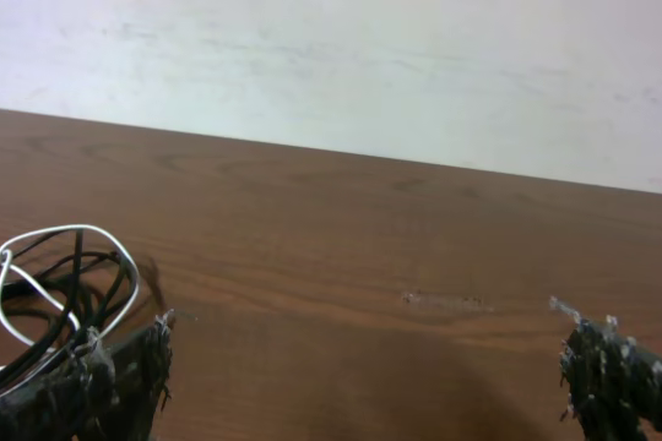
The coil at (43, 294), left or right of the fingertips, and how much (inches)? 10.0 left
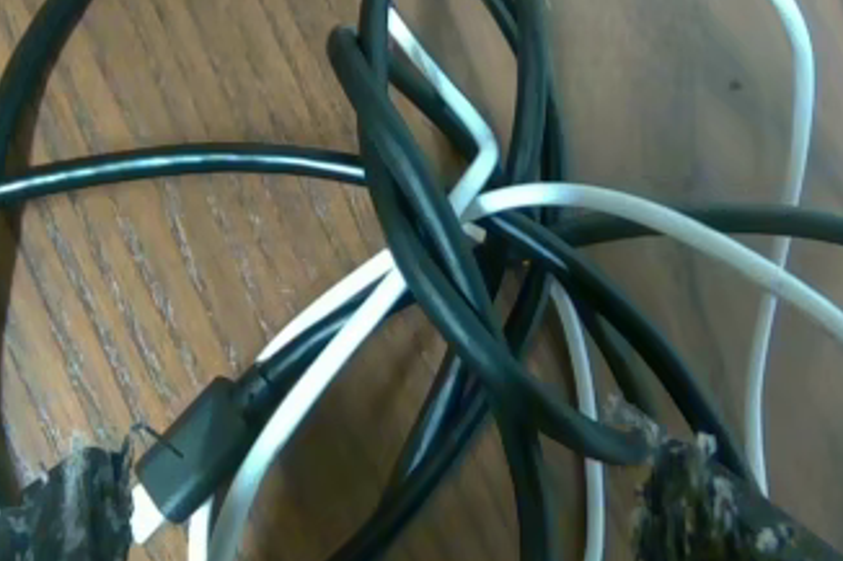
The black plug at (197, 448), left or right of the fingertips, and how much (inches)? 1.0 left
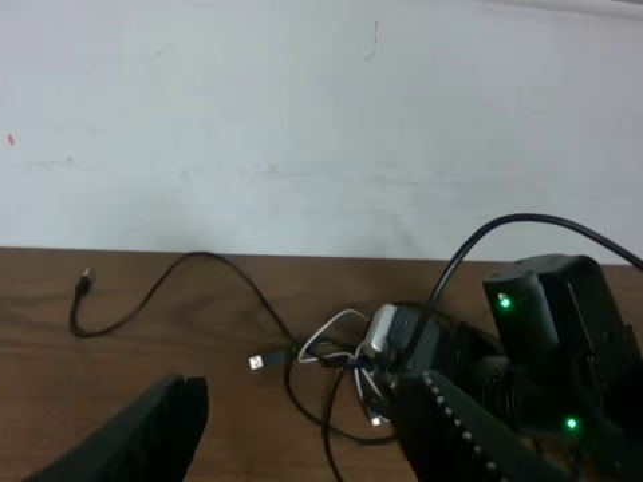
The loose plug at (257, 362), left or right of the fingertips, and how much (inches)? 2.1 left
